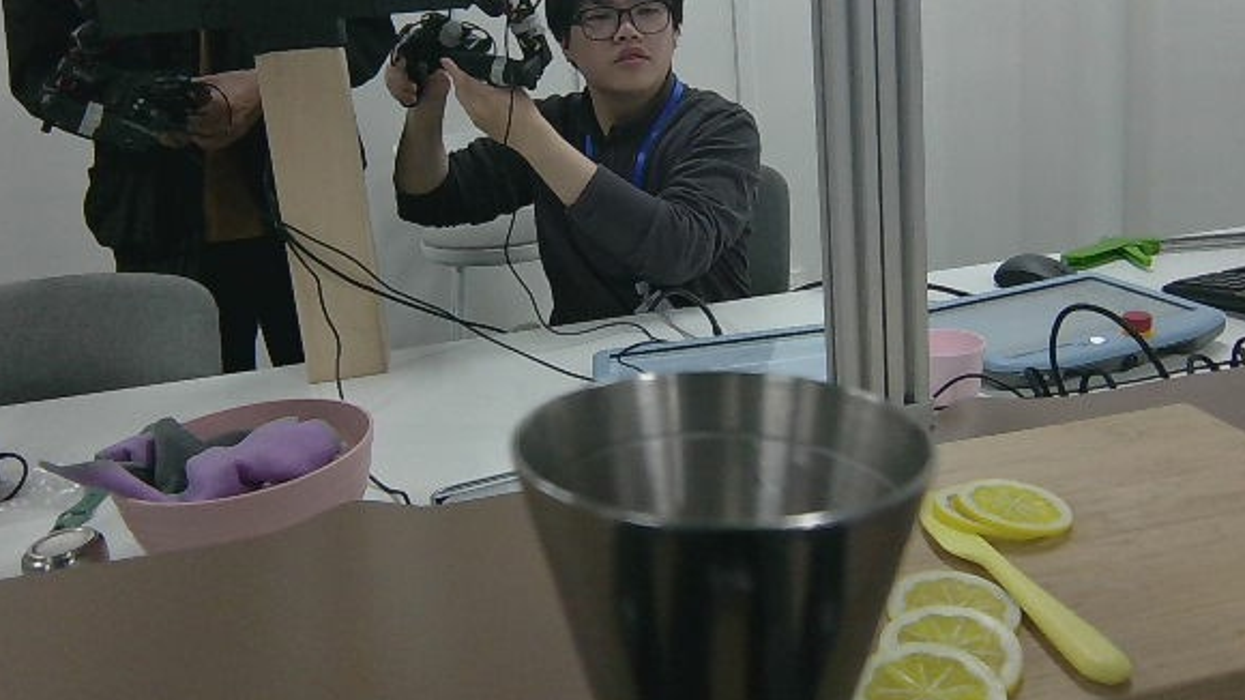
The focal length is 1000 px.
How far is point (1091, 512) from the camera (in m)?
0.529
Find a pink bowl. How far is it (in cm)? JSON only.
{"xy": [166, 527], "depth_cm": 68.8}
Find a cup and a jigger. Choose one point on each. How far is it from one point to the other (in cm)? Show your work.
Cup: pixel (958, 351), depth ≈ 90.5 cm
Jigger: pixel (709, 475), depth ≈ 13.5 cm
Offset across the image ≈ 29.3 cm
Depth offset = 90.5 − 13.5 = 77.0 cm
Distance = √(offset across the image² + depth offset²) = √(29.3² + 77.0²) = 82.4 cm
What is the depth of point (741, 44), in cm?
257.5
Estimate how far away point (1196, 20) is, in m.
2.310
